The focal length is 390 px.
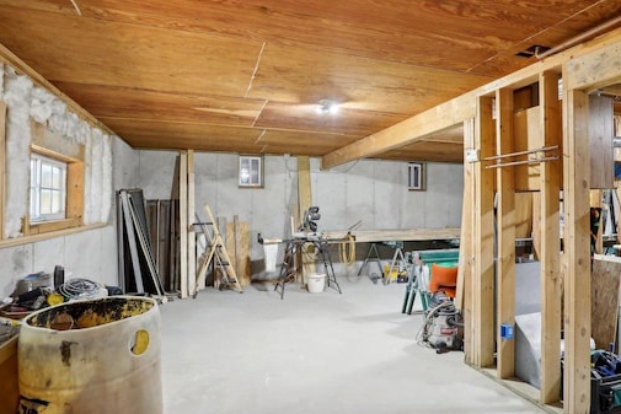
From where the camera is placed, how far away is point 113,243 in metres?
4.91

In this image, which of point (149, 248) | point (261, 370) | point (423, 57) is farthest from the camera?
point (149, 248)

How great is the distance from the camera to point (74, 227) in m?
3.70

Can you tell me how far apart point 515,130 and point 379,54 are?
1.22 m

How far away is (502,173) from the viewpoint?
109 inches

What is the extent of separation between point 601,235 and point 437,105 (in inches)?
94.7

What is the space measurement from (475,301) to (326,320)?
1.90 meters

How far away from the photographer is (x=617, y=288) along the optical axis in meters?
2.78

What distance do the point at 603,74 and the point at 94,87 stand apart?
3.46 m

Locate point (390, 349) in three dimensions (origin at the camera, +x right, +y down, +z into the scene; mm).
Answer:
(727, 1292, 3407)

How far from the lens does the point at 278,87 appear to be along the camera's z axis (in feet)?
10.2

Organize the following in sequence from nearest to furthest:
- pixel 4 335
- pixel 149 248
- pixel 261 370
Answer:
pixel 4 335, pixel 261 370, pixel 149 248

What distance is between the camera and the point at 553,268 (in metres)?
2.33

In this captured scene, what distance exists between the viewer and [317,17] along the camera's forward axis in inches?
77.1

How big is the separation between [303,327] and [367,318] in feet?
2.59

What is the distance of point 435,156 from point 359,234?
2055mm

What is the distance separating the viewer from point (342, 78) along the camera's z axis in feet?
9.40

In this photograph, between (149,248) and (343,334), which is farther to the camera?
(149,248)

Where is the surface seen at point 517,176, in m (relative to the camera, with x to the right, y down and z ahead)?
(1.55, -0.23, 2.79)

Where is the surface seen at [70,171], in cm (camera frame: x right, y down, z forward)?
(-226, -33, 387)

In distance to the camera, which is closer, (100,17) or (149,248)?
(100,17)

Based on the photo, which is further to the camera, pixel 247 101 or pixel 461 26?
pixel 247 101

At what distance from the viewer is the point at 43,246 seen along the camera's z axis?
9.52 feet
